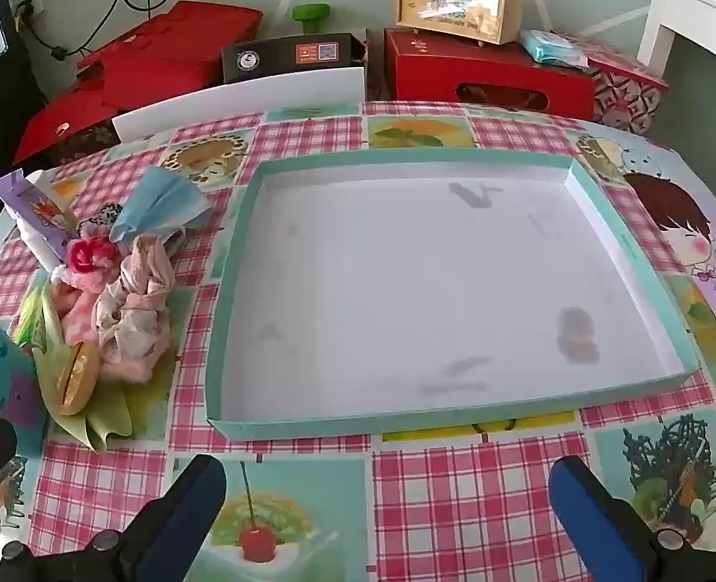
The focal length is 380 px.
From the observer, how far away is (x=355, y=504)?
17.1 centimetres

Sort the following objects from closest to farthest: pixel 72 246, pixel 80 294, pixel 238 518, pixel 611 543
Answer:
pixel 611 543, pixel 238 518, pixel 72 246, pixel 80 294

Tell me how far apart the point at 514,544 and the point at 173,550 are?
16.4cm

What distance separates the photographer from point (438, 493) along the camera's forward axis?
0.560 feet

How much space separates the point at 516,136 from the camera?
390 mm

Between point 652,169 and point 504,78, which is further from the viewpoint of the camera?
point 504,78

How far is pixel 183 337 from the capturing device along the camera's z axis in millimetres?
244

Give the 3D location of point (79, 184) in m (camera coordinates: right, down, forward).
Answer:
(-0.386, -0.164, 0.416)

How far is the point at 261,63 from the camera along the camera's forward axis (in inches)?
18.16

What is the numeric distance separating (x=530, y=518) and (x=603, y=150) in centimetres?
43.4

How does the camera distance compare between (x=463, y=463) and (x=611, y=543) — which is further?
(x=463, y=463)

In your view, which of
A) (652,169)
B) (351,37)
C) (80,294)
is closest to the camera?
(80,294)

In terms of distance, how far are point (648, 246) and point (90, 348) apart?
1.483 ft

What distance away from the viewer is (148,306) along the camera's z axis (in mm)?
227

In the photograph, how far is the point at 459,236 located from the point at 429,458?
0.168 metres

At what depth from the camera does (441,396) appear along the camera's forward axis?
203mm

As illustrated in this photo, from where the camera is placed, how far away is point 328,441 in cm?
19.3

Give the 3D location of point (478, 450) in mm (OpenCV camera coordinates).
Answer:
(64, 83, 183)

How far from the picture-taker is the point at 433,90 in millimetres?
511

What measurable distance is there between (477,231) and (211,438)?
0.778 ft

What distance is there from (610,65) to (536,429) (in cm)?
66.6

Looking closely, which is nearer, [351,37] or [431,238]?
[431,238]

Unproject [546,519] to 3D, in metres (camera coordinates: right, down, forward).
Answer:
(0.097, 0.115, 0.153)
